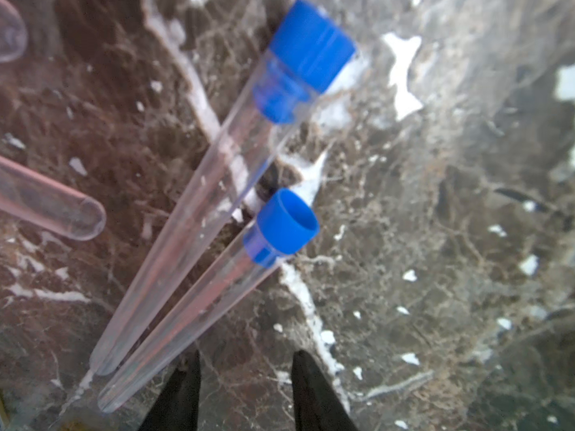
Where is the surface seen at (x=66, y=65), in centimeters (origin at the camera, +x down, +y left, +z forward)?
(-3.7, 5.8, 6.2)

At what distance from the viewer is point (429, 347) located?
0.12 meters

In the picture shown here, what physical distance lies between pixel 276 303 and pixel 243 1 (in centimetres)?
9.2

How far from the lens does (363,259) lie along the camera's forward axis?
0.10 metres

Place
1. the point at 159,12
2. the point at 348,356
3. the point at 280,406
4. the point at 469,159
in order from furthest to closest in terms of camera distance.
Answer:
the point at 280,406, the point at 348,356, the point at 469,159, the point at 159,12

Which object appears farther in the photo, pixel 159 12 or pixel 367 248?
pixel 367 248

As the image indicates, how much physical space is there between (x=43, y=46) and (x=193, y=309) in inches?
3.59

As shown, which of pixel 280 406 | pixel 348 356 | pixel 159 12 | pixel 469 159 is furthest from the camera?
pixel 280 406

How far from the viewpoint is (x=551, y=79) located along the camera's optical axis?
71 mm

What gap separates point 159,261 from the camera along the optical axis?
0.09 meters

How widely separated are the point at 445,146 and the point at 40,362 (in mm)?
213

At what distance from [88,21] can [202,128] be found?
0.117 ft

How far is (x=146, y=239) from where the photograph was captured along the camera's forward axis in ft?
0.30

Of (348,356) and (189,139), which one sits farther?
(348,356)

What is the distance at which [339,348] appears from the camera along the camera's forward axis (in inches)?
4.85

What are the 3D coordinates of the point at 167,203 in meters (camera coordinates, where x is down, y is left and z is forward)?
(-0.004, 0.040, 0.084)

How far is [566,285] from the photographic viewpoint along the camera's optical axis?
104 mm

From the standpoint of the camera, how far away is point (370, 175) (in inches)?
3.21

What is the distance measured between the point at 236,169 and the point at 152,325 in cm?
8.6

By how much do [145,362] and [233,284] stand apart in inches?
2.86

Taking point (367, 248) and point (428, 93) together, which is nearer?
point (428, 93)

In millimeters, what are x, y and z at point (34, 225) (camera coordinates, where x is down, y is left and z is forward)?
(4, 95, 88)

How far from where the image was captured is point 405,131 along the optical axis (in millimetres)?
75
